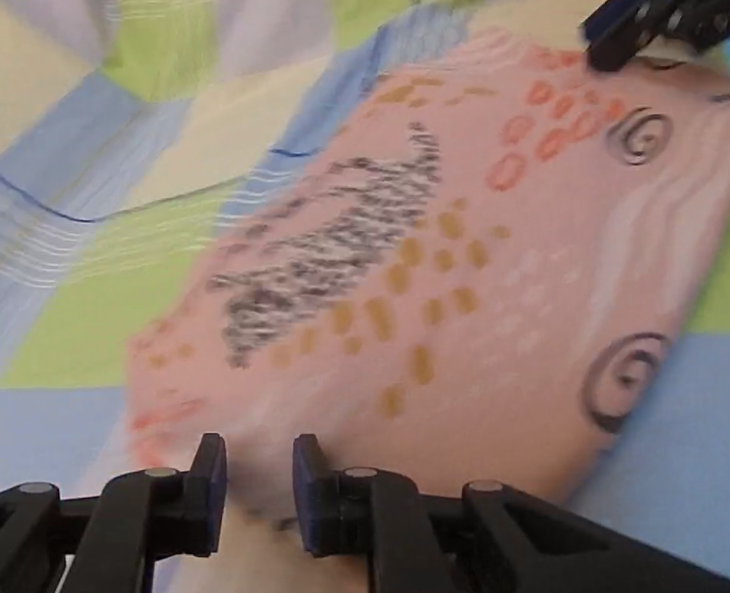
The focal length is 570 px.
What's farther from the viewpoint: pixel (510, 373) or pixel (294, 10)?
It's pixel (294, 10).

I'd like the distance from the camera to pixel (274, 430). I need it in millimetres.
Its depth is about 182 millimeters.

From the camera, how far is pixel (152, 10), in millimetres?
The depth is 526 millimeters.

How much distance separates the camera from pixel (198, 13), in millimetres?
Around 509 millimeters.

Please compute the straight-line distance between pixel (274, 430) and pixel (294, 10). I need it in millimetres.
The distance is about 426 millimeters.

what depth is pixel (46, 159) at
I need it in millimetres.
The camera is 457 millimeters from pixel (46, 159).

Let me know the depth of pixel (27, 192). I need it in millimetres.
Depth: 434 millimeters.

Distance from pixel (510, 373) to pixel (46, 159), in millimetres?
It's about 466 millimeters.

